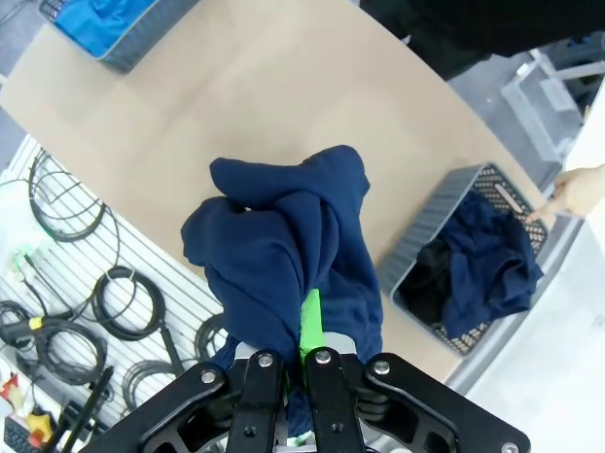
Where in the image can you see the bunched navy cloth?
(285,239)

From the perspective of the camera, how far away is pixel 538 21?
45.5 cm

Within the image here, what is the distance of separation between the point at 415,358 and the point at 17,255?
0.926m

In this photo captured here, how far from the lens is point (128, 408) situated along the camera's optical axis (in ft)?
2.498

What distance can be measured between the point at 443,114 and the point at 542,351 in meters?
1.492

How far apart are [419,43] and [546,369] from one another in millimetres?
1565

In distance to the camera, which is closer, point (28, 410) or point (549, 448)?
point (28, 410)

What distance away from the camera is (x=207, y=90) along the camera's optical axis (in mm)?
586

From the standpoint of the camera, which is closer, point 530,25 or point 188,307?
point 530,25

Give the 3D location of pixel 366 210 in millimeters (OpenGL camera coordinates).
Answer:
(117, 30, -645)

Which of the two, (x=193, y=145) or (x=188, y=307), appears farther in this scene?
(x=188, y=307)

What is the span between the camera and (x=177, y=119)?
1.919 ft

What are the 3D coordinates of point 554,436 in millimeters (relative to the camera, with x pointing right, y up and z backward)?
(1083, -890, -1039)

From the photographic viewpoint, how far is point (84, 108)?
557mm

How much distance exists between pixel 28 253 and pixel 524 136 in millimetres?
2159

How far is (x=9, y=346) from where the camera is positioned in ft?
2.277

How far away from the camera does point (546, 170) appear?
5.465ft

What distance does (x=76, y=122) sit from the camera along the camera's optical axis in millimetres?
558
